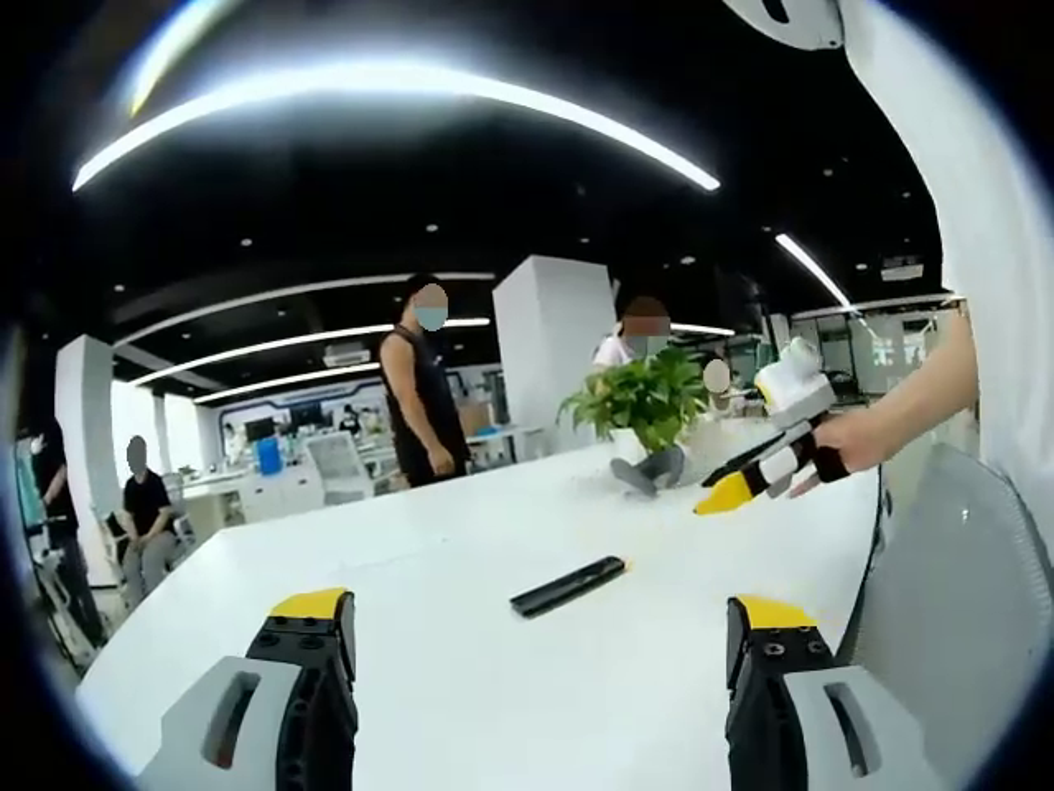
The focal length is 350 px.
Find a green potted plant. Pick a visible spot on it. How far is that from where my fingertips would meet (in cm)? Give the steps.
Where the fingertips would meet: at (538, 559), depth ≈ 12.4 cm
Green potted plant: at (649, 396), depth ≈ 74.9 cm
Forward = object depth - fingertip depth = 74.9 - 12.4 = 62.5 cm
Right of the fingertips ≈ 23.5 cm
Down from the fingertips ≈ -11.4 cm
Distance = sqrt(forward^2 + right^2 + down^2) = sqrt(62.5^2 + 23.5^2 + (-11.4)^2) = 67.7 cm
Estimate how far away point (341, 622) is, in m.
0.08
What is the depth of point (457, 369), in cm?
467.9
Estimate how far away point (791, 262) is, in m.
3.35
